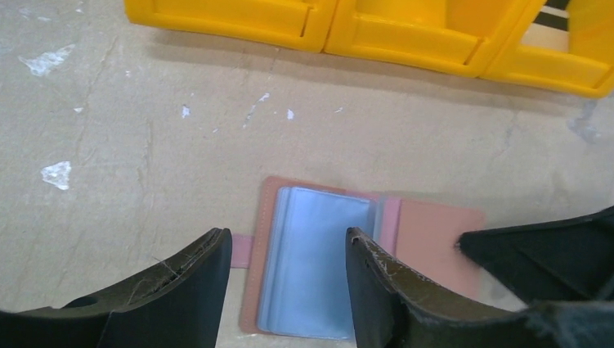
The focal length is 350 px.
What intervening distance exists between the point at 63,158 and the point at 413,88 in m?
0.248

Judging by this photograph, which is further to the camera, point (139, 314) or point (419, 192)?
point (419, 192)

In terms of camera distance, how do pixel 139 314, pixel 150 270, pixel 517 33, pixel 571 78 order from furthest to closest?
pixel 571 78, pixel 517 33, pixel 150 270, pixel 139 314

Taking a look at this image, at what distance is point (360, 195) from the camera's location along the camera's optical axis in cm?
25.8

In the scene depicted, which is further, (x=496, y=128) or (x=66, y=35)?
(x=496, y=128)

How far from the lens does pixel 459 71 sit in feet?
0.828

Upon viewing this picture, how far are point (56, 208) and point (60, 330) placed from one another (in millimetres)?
206

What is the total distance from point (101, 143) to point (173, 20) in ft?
0.289

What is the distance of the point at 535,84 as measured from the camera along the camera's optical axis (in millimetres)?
270

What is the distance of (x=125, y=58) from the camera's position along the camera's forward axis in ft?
0.743

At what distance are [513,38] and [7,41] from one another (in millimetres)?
322

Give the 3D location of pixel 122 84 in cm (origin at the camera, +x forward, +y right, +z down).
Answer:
(22.5, -11.9, -5.7)

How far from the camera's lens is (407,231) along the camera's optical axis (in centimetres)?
24.2

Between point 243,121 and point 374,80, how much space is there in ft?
0.344

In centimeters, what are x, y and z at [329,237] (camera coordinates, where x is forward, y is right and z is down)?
(24.0, 1.5, 4.4)

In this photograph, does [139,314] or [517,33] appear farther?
[517,33]

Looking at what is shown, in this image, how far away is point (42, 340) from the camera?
0.043 metres

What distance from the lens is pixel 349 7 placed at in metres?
0.211

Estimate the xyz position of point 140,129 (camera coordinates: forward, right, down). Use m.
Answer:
(0.225, -0.108, -0.028)

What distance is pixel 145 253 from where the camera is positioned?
22.0 cm

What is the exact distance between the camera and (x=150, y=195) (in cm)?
22.3

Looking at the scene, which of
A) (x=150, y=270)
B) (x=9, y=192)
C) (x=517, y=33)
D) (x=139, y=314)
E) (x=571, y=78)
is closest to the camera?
(x=139, y=314)

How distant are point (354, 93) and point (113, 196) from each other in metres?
0.179
